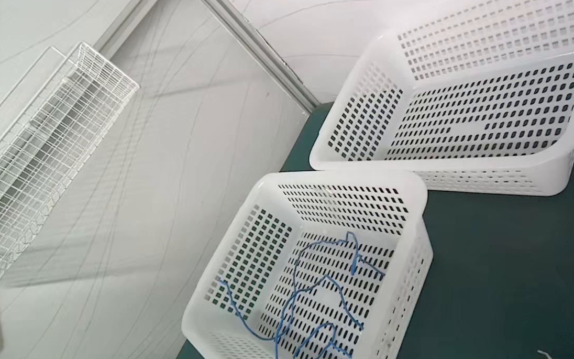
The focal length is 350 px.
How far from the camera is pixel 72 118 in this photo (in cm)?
62.5

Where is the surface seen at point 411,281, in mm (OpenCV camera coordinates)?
(133, 102, 356)

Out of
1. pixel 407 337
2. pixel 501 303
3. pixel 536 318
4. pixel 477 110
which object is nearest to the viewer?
pixel 536 318

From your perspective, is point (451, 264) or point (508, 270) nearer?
point (508, 270)

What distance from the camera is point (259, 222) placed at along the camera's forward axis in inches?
23.80

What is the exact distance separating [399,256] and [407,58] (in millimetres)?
382

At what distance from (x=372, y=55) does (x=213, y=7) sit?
36.4 centimetres

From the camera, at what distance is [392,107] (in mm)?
598

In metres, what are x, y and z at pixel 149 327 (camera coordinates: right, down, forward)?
(-0.267, 0.277, 0.711)

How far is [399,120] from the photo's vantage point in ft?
1.931

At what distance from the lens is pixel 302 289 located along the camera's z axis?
0.529 meters

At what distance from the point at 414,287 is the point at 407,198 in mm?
92

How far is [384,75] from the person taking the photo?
1.955ft

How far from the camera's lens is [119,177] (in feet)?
2.241

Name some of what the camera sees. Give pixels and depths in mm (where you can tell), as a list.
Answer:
- fork terminal (549, 358): 267 mm
- blue cable (298, 292)

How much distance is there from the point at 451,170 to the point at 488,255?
10.7 centimetres

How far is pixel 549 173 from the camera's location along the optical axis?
0.299 metres
